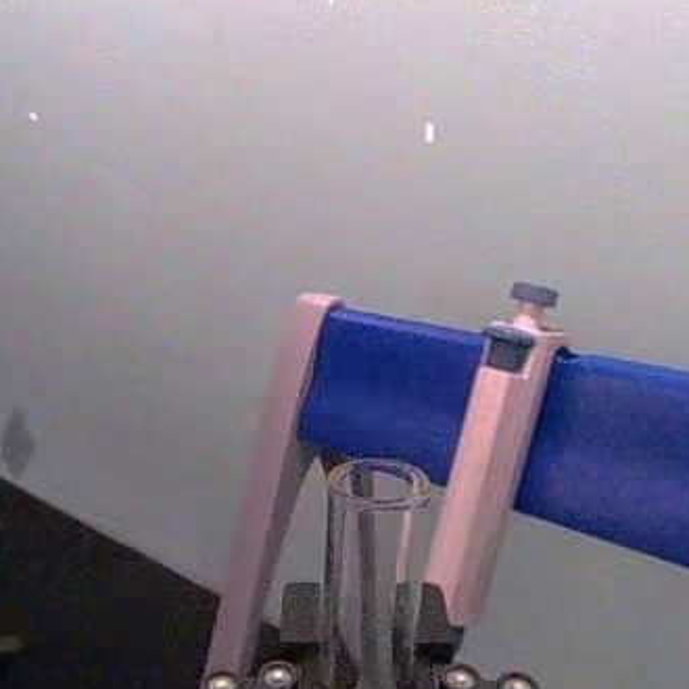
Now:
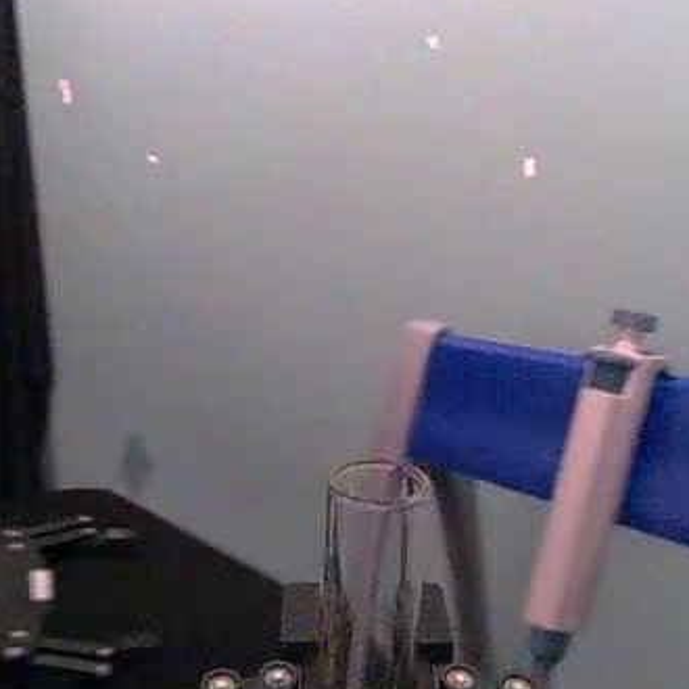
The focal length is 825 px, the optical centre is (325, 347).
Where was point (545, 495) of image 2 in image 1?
[442, 479]
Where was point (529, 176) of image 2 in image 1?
[428, 142]
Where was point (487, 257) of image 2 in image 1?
[385, 228]
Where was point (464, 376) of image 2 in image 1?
[358, 353]
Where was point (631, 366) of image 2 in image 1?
[530, 343]
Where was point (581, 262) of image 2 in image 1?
[481, 234]
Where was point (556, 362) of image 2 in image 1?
[453, 338]
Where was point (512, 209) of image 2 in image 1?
[411, 178]
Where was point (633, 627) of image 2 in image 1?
[529, 610]
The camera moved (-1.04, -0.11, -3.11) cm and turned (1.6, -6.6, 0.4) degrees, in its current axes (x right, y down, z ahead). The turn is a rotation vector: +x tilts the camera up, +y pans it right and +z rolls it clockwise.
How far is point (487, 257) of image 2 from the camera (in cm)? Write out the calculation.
In image 1: (385, 228)
Lens distortion: small
Without the rotation = (385, 228) rotated by (-1.6, 6.6, -0.4) degrees = (481, 249)
Disparity in y = 249 - 257 = -8 px, too small to triangulate
Estimated depth ≈ 54.2 cm
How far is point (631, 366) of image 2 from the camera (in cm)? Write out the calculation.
In image 1: (530, 343)
Lens distortion: small
Without the rotation = (530, 343) rotated by (-1.6, 6.6, -0.4) degrees = (634, 365)
Disparity in x = 634 - 631 = 3 px, too small to triangulate
Estimated depth ≈ 33.0 cm
